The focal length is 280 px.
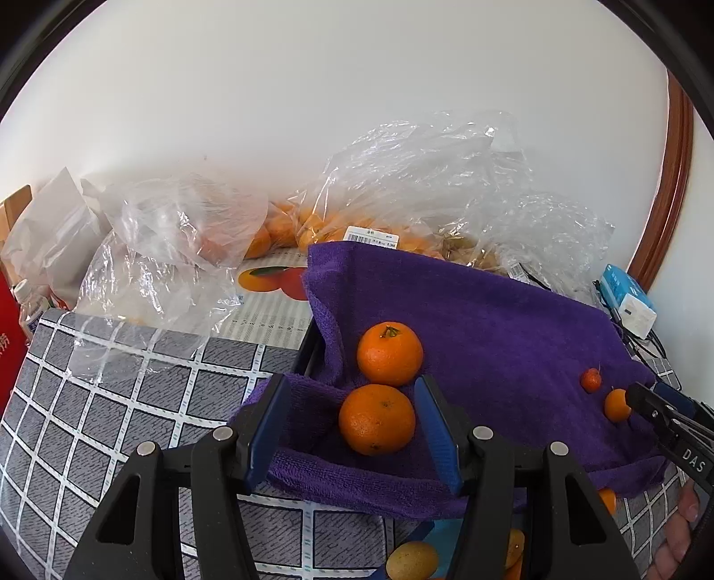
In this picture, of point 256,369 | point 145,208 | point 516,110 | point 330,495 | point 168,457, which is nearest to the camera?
point 168,457

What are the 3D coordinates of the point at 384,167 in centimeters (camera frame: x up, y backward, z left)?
(16.4, -28.4, -3.6)

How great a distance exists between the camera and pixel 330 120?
0.942ft

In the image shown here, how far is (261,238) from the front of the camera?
276 mm

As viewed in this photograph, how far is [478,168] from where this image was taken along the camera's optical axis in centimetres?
28.7

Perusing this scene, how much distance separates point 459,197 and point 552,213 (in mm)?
131

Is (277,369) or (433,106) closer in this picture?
(277,369)

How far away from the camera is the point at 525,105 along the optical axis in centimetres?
24.6

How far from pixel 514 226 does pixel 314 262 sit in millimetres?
256

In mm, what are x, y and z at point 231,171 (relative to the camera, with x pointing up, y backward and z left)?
(194, -323, 170)

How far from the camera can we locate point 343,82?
0.254 metres

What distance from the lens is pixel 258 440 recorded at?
0.070m

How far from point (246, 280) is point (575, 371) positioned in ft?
1.106

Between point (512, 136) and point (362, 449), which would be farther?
point (512, 136)

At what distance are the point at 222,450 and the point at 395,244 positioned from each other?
0.801ft

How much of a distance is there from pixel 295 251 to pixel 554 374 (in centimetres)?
30.2

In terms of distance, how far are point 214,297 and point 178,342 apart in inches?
1.77

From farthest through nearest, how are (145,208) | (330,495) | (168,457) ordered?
(145,208), (330,495), (168,457)

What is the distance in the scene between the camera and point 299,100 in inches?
10.57

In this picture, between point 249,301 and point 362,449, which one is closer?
point 362,449

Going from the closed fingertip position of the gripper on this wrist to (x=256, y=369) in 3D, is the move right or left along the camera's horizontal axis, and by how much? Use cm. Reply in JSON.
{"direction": "left", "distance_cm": 6.2}

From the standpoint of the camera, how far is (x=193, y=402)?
144 millimetres

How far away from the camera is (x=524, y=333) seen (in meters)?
0.234

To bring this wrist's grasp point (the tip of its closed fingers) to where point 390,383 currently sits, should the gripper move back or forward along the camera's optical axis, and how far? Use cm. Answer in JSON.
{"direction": "forward", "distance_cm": 3.2}

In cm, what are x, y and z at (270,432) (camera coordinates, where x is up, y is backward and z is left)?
(-4.0, -8.0, 2.7)

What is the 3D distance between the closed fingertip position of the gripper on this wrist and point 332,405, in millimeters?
21

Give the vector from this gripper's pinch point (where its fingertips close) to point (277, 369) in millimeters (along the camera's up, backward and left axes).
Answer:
(-4, -42, 49)
